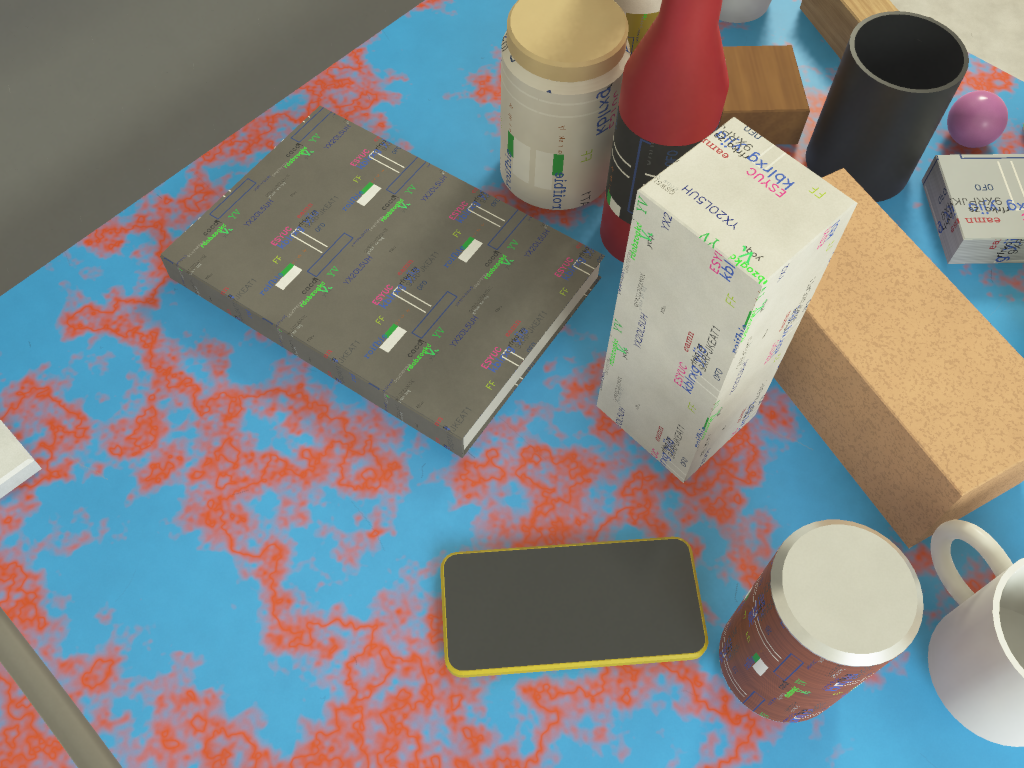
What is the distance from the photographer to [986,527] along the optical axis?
1.886ft

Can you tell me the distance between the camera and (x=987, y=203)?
2.174ft

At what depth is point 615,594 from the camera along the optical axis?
1.779 feet

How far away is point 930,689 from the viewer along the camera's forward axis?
1.731 feet

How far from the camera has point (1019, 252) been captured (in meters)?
0.661

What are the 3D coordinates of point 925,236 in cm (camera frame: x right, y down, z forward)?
(28.5, -10.2, 68.3)

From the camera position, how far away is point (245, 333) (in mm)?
633

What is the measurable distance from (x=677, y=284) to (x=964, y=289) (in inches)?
11.84

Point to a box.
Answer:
(906, 378)

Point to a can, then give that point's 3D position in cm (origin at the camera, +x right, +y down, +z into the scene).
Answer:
(820, 620), at (13.1, 10.0, 42.1)

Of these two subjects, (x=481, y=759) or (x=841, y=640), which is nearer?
(x=841, y=640)

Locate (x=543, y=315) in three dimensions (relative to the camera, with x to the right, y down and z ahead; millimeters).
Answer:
(20, -42, 615)

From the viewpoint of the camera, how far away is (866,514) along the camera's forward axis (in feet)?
1.895

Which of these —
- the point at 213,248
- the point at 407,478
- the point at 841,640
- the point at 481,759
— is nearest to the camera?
the point at 841,640

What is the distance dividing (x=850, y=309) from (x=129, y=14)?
0.549m

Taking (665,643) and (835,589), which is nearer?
(835,589)

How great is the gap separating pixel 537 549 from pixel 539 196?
249mm

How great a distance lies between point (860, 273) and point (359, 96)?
0.388 metres

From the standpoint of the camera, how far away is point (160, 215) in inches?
26.76
